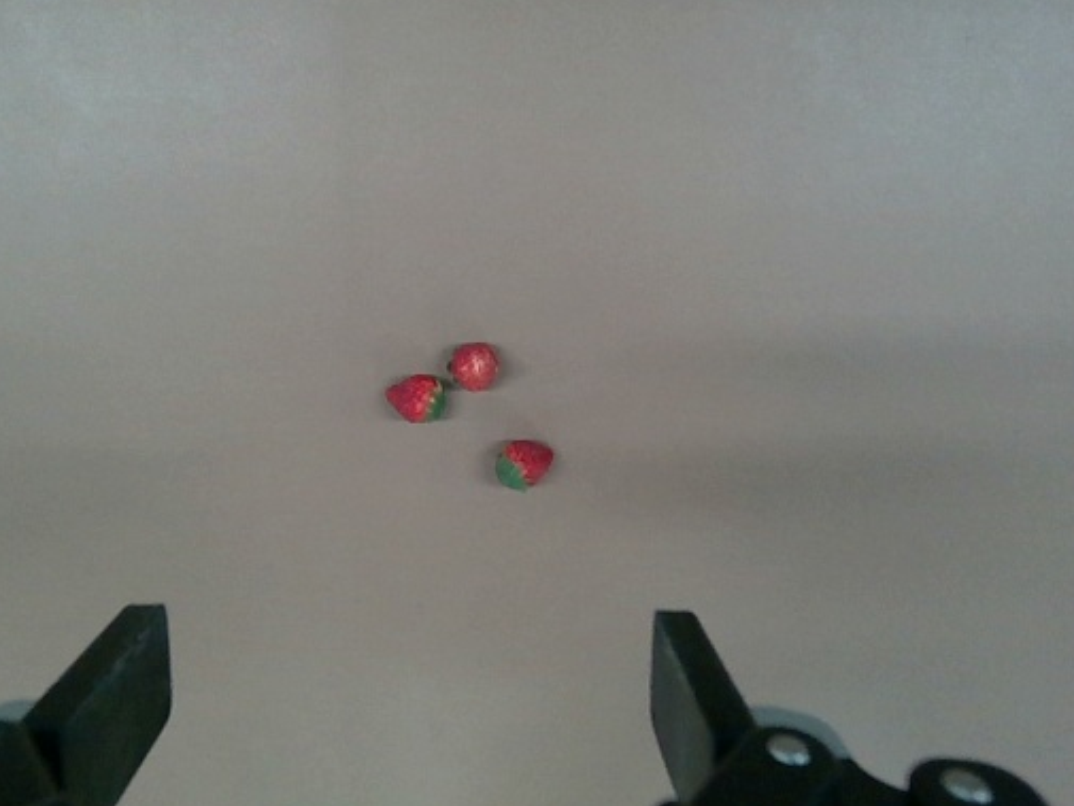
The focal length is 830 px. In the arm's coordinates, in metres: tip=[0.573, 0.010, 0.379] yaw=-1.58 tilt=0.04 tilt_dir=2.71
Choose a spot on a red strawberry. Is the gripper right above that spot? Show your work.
Red strawberry: at (417, 398)
Spot straight below the gripper: (461, 328)
Offset right in the image ≈ -0.029 m
Offset up in the image ≈ -0.041 m
Image right, in the arm's axes = (cos(yaw), sin(yaw)) = (cos(-1.58), sin(-1.58)) = (-0.009, -1.000)
Image up, in the arm's axes = (-sin(yaw), cos(yaw)) = (1.000, -0.009)
Move = offset right × image right + offset up × image up = -0.029 × (-0.009, -1.000) + (-0.041) × (1.000, -0.009) = (-0.041, 0.029) m
Goal = tip + move = (0.573, 0.010) + (-0.041, 0.029) = (0.532, 0.039) m
Distance to move = √((-0.041)² + 0.029²) = 0.050 m
Lined up (within 0.02 m)? 0.050 ≥ 0.02, so no
